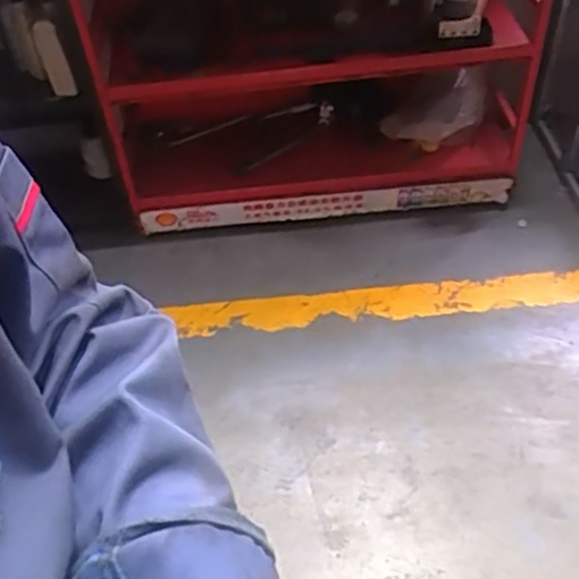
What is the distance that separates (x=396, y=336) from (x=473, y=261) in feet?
1.06

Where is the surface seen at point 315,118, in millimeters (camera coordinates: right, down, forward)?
(71, -476, 1968)

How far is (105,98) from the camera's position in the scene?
151.2 cm

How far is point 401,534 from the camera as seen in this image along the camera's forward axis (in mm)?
1397

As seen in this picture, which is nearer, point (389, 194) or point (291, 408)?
point (291, 408)

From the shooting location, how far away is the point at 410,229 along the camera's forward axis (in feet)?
6.24

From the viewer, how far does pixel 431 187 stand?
6.180ft

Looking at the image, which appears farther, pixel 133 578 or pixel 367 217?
pixel 367 217

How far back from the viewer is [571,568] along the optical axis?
134.8 centimetres

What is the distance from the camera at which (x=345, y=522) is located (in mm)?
1426

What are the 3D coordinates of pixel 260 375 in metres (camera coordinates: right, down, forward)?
(-0.066, 0.187, 1.632)

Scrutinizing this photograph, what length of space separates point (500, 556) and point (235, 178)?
3.378 feet

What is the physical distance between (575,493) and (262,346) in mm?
695

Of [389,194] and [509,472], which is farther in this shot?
[389,194]

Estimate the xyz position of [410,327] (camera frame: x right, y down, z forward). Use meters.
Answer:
(0.280, 0.085, 1.708)

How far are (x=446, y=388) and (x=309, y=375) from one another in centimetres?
29.9

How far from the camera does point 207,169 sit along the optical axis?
1.86 metres

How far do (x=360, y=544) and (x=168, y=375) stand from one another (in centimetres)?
111.3

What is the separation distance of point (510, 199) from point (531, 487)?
2.488 feet

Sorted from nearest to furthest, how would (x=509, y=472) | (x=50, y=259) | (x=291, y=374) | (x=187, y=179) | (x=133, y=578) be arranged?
(x=133, y=578), (x=50, y=259), (x=509, y=472), (x=291, y=374), (x=187, y=179)

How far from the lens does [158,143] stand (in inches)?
74.47

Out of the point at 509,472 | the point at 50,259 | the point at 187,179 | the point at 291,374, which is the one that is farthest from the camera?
the point at 187,179

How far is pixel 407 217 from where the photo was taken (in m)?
1.91
